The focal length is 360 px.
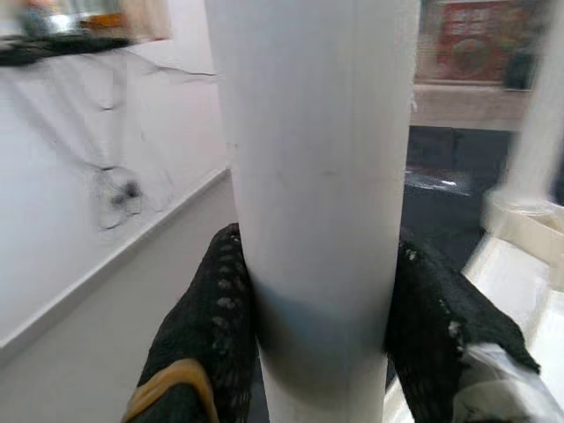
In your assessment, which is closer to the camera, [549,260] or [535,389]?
[535,389]

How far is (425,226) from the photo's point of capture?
1.214ft

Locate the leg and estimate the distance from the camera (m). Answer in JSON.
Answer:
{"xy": [317, 177], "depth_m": 0.058}

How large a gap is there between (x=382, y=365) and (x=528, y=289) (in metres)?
0.248

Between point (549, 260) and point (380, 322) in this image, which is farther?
point (549, 260)

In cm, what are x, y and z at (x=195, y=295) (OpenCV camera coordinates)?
(-1.7, 1.7, 6.6)

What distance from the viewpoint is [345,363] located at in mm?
75

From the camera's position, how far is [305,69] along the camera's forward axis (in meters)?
0.054

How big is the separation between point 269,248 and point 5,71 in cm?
122.9

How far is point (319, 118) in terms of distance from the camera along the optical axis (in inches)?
2.19

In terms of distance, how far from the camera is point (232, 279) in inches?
2.75

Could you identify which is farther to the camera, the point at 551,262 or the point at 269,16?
the point at 551,262

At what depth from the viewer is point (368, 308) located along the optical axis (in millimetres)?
70

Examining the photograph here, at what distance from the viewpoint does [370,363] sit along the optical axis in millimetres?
78

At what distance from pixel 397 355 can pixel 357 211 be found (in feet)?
0.112

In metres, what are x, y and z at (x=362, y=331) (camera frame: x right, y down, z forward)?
(0.016, 0.025, 0.072)

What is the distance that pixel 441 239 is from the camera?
35.0cm
